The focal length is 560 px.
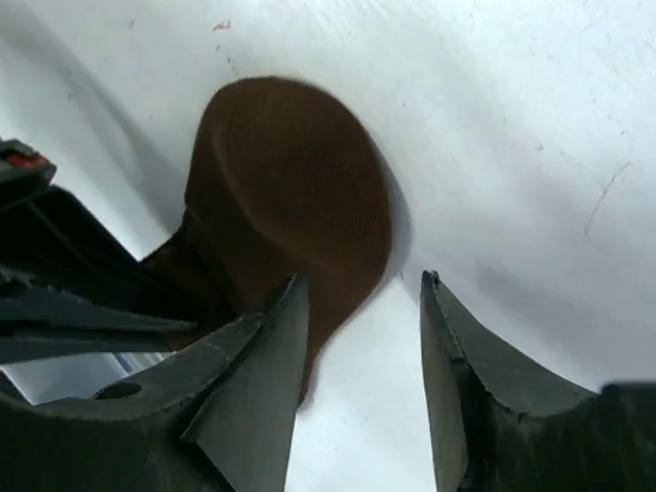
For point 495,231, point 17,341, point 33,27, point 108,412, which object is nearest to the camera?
point 108,412

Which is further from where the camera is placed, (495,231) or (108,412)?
(495,231)

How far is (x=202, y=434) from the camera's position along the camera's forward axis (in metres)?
0.069

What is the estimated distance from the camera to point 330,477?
0.300 m

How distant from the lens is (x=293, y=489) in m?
0.346

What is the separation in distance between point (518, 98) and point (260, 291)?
0.138m

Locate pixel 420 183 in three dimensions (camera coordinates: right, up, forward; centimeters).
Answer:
(2.6, 1.8, 15.4)

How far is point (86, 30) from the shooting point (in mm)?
228

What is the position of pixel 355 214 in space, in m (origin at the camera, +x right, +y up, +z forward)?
(0.009, 0.010, 0.170)

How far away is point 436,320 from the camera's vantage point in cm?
10.9

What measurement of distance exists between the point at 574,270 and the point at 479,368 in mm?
66

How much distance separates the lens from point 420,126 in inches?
5.65

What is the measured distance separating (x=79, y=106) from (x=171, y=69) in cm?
8.5

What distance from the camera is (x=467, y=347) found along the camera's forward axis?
0.093 metres

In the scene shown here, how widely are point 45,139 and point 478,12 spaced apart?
10.56 inches

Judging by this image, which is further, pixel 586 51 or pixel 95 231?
pixel 95 231

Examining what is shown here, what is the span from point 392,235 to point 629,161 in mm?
76

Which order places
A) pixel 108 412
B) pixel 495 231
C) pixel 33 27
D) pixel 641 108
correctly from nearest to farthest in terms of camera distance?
pixel 108 412, pixel 641 108, pixel 495 231, pixel 33 27

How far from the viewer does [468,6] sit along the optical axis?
0.118 m

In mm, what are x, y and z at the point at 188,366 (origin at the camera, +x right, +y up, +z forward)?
(-21, -19, 89)

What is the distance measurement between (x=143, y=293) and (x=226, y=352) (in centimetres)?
15.3

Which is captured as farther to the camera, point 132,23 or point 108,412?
point 132,23

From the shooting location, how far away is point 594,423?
3.4 cm
